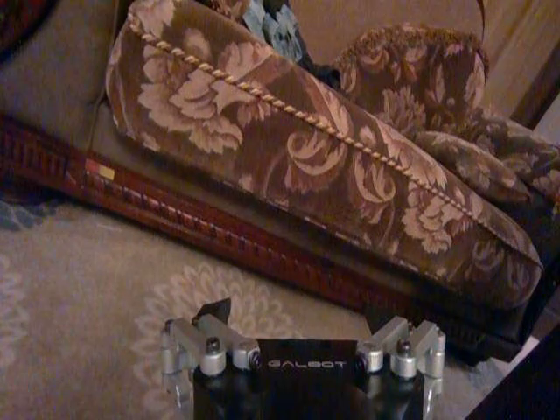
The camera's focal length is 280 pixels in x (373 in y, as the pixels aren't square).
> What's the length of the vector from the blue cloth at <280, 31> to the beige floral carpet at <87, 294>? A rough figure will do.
Roughly 33 inches.
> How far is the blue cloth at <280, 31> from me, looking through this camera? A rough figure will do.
Looks like 40 inches.
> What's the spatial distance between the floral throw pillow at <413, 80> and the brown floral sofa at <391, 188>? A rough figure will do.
Around 30 inches, point to point.
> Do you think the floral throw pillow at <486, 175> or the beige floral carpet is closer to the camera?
The beige floral carpet, by the look of it.
